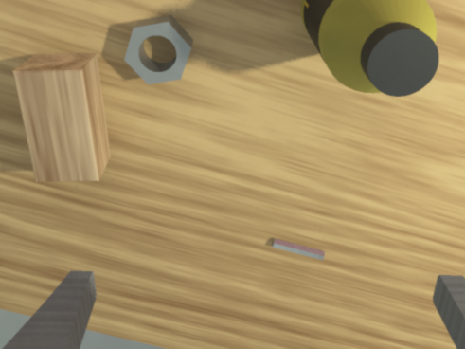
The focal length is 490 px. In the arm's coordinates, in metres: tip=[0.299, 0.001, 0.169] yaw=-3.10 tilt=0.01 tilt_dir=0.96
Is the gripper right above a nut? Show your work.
Nut: at (152, 66)
Going straight down, the gripper lands at: (242, 35)
Gap right in the image ≈ -0.060 m
Gap up in the image ≈ -0.018 m
Image right, in the arm's axes = (cos(yaw), sin(yaw)) = (cos(-3.10), sin(-3.10)) = (-0.999, -0.042)
Image up, in the arm's axes = (-sin(yaw), cos(yaw)) = (0.042, -0.999)
Move = gap right · image right + gap up · image up = -0.060 · (-0.999, -0.042) + (-0.018) · (0.042, -0.999) = (0.059, 0.021) m
Goal = tip + move = (0.299, 0.001) + (0.059, 0.021) = (0.358, 0.022) m
Length of the move = √(0.059² + 0.021²) = 0.063 m
Lined up (within 0.02 m)? 0.063 ≥ 0.02, so no
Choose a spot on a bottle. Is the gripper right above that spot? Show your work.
Bottle: at (370, 29)
Going straight down, the gripper lands at: (242, 35)
Gap right in the image ≈ 0.055 m
Gap up in the image ≈ 0.031 m
Image right, in the arm's axes = (cos(yaw), sin(yaw)) = (cos(-3.10), sin(-3.10)) = (-0.999, -0.042)
Image up, in the arm's axes = (-sin(yaw), cos(yaw)) = (0.042, -0.999)
Move = gap right · image right + gap up · image up = 0.055 · (-0.999, -0.042) + 0.031 · (0.042, -0.999) = (-0.054, -0.033) m
Goal = tip + move = (0.299, 0.001) + (-0.054, -0.033) = (0.245, -0.032) m
Length of the move = √((-0.054)² + (-0.033)²) = 0.063 m
Lined up (within 0.02 m)? 0.063 ≥ 0.02, so no
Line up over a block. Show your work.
Block: at (63, 116)
Going straight down, the gripper lands at: (242, 35)
Gap right in the image ≈ -0.115 m
Gap up in the image ≈ -0.043 m
Image right, in the arm's axes = (cos(yaw), sin(yaw)) = (cos(-3.10), sin(-3.10)) = (-0.999, -0.042)
Image up, in the arm's axes = (-sin(yaw), cos(yaw)) = (0.042, -0.999)
Move = gap right · image right + gap up · image up = -0.115 · (-0.999, -0.042) + (-0.043) · (0.042, -0.999) = (0.113, 0.048) m
Goal = tip + move = (0.299, 0.001) + (0.113, 0.048) = (0.412, 0.049) m
Length of the move = √(0.113² + 0.048²) = 0.123 m
Lined up before the move (within 0.02 m)? 0.123 ≥ 0.02, so no
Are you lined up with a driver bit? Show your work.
Driver bit: at (297, 248)
Going straight down, the gripper lands at: (242, 35)
Gap right in the image ≈ 0.048 m
Gap up in the image ≈ -0.172 m
Image right, in the arm's axes = (cos(yaw), sin(yaw)) = (cos(-3.10), sin(-3.10)) = (-0.999, -0.042)
Image up, in the arm's axes = (-sin(yaw), cos(yaw)) = (0.042, -0.999)
Move = gap right · image right + gap up · image up = 0.048 · (-0.999, -0.042) + (-0.172) · (0.042, -0.999) = (-0.055, 0.170) m
Goal = tip + move = (0.299, 0.001) + (-0.055, 0.170) = (0.244, 0.171) m
Length of the move = √((-0.055)² + 0.170²) = 0.179 m
Lined up (within 0.02 m)? 0.179 ≥ 0.02, so no
